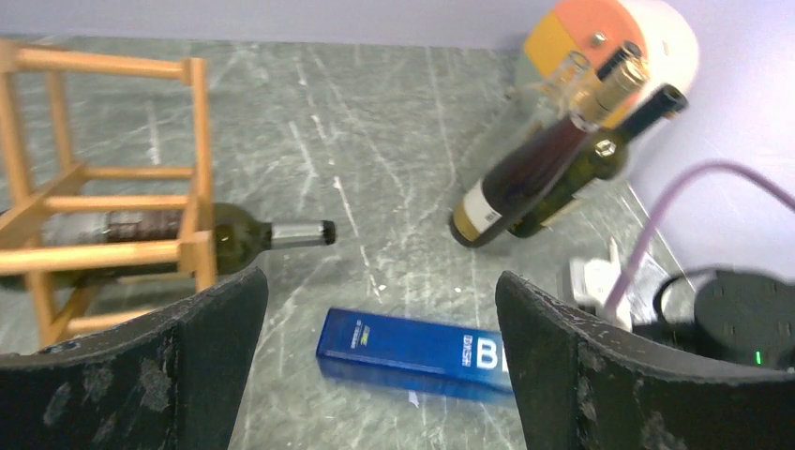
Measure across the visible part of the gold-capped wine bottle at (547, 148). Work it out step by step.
Actual span ≈ 5.2 cm
Edges: (535, 135), (565, 169)
Span in the image = √((565 - 535)² + (169 - 135)²) = 45 px
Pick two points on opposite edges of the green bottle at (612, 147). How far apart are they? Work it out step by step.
Actual span ≈ 28.6 cm
Edges: (522, 238), (674, 86)
Span in the image = √((674 - 522)² + (238 - 86)²) = 215 px
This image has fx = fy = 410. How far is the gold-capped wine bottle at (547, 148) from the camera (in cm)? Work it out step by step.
Distance from the camera = focal length · actual span / span in the image = 410 · 5.2 / 45 = 47.4 cm
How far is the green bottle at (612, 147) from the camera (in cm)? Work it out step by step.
Distance from the camera = focal length · actual span / span in the image = 410 · 28.6 / 215 = 54.5 cm
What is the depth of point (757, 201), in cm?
68.5
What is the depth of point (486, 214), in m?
0.53
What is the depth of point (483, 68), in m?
0.83
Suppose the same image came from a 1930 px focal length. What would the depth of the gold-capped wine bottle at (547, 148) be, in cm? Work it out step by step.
Distance from the camera = focal length · actual span / span in the image = 1930 · 5.2 / 45 = 223.0 cm
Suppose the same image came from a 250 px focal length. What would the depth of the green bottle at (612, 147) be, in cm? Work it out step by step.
Distance from the camera = focal length · actual span / span in the image = 250 · 28.6 / 215 = 33.3 cm
